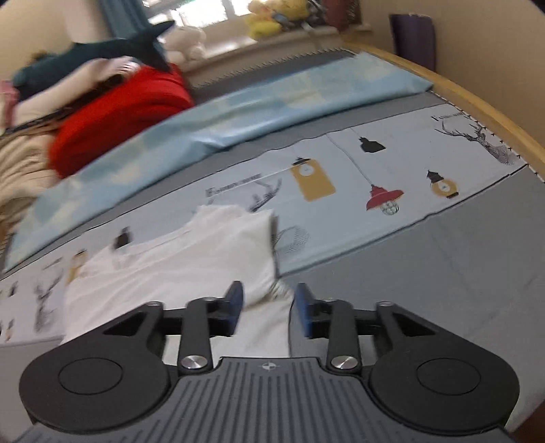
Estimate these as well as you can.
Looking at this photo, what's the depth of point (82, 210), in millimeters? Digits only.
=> 647
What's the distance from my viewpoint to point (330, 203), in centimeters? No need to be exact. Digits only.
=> 44
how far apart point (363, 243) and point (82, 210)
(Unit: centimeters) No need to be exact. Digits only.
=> 80
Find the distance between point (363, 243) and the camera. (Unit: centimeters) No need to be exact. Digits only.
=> 37
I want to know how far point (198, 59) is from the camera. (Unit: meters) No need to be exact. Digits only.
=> 1.01
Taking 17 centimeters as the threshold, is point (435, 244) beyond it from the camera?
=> yes
